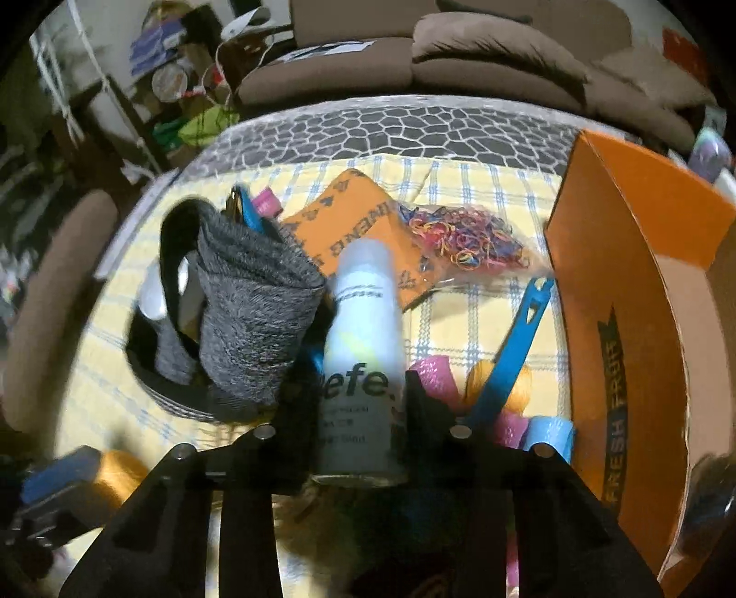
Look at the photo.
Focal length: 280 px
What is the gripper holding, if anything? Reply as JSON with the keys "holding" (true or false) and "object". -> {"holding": true, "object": "white bottle"}
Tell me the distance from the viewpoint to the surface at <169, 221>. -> 0.10 m.
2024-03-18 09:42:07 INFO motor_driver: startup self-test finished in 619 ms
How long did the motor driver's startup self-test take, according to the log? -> The startup self-test took 619 ms.
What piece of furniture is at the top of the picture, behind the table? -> A brown sofa
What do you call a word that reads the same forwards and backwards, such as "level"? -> A palindrome
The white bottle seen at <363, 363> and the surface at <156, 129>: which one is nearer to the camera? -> The white bottle seen at <363, 363>.
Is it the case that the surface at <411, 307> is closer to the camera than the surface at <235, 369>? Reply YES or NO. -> NO.
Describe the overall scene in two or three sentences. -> A black gripper is working over a cluttered table covered with a yellow and white checked cloth. On the table are a grey fabric item, a bag of colourful rubber bands, an orange packet, a blue plastic tool and an orange box, among other things. Behind it is a living area with a brown sofa and cushions.
